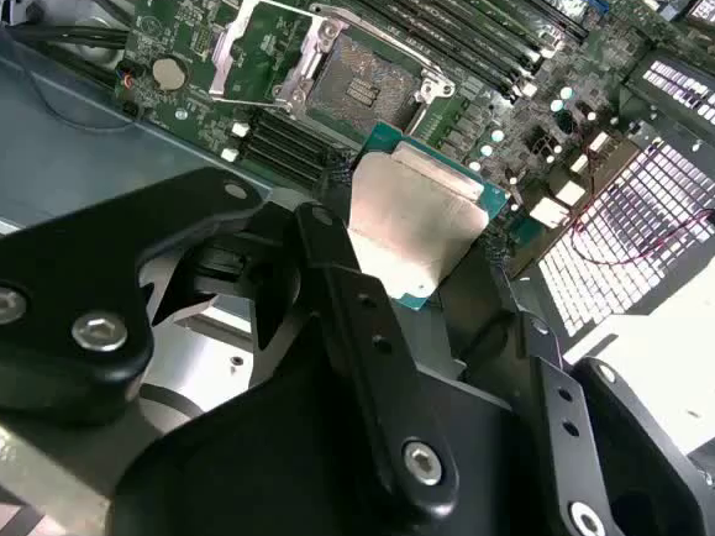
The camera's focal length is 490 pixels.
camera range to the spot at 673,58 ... 26.8 cm
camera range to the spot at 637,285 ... 25.3 cm
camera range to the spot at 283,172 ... 35.0 cm
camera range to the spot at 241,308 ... 24.5 cm
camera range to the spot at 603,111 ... 31.4 cm
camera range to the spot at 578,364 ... 11.4 cm
